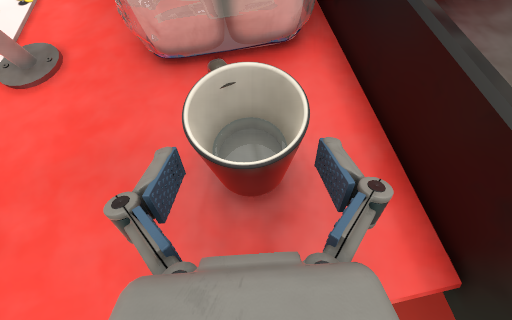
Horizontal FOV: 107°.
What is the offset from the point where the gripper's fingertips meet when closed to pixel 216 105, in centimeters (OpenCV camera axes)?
(-2.7, -4.1, 1.7)

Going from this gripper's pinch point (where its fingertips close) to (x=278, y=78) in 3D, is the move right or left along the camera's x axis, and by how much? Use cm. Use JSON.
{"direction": "right", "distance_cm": 2.1}

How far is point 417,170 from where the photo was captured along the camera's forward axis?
0.193 m

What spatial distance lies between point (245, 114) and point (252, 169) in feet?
0.300

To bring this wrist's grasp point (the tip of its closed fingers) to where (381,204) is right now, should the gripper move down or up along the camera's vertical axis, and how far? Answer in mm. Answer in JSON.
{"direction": "down", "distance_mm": 24}

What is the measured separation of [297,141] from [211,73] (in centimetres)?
7.5

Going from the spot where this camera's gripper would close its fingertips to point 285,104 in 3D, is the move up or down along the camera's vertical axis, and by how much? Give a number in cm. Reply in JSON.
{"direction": "up", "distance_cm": 4.0}

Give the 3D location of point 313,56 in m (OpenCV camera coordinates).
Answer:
(0.080, -0.144, 0.264)

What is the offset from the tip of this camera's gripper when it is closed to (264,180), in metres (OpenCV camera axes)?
(0.011, 0.018, -0.001)

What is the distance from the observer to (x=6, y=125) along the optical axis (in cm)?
22.9

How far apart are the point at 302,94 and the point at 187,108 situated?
7.3 centimetres

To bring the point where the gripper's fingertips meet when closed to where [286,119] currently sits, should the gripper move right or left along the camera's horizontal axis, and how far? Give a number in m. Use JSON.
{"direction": "right", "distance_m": 0.030}

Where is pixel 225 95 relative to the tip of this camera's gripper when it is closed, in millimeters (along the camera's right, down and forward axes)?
(-20, -48, 15)

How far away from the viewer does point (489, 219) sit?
141 millimetres

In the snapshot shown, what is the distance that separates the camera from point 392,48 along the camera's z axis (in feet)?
0.641

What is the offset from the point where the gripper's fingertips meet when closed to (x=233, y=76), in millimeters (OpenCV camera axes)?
(-12, -58, 2)

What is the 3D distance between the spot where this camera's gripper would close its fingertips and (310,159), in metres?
0.096

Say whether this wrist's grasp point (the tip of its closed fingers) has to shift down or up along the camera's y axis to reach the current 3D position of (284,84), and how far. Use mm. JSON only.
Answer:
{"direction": "up", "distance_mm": 50}

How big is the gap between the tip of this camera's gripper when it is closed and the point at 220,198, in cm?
7.7

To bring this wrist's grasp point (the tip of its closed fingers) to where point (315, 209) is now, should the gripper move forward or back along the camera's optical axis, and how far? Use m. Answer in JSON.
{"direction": "forward", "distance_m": 0.051}
